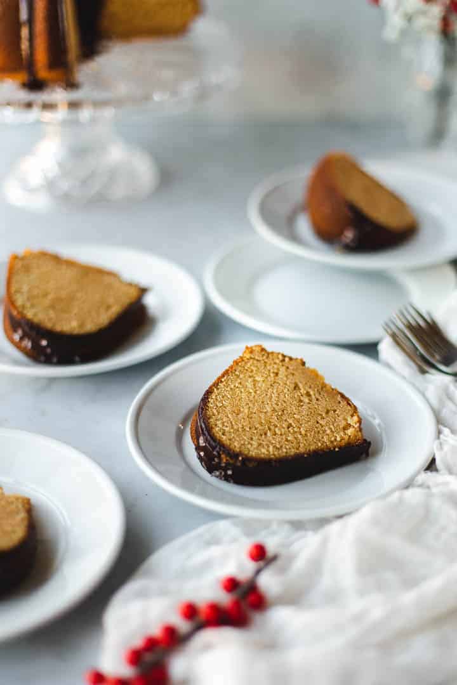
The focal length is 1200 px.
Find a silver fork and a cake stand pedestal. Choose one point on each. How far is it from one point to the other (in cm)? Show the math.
Silver fork: pixel (407, 347), depth ≈ 74.5 cm
Cake stand pedestal: pixel (80, 167), depth ≈ 100.7 cm
Difference in the image plane ≈ 27.8 cm
Depth difference = 100.7 - 74.5 = 26.2 cm
Total distance = √(difference in the image plane² + depth difference²) = √(27.8² + 26.2²) = 38.2 cm
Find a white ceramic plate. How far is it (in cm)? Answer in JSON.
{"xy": [299, 498], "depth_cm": 62.6}
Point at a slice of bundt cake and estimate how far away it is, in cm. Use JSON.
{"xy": [274, 422], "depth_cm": 64.5}
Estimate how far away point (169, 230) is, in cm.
95.7
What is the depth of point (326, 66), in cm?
118.6
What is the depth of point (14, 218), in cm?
96.4
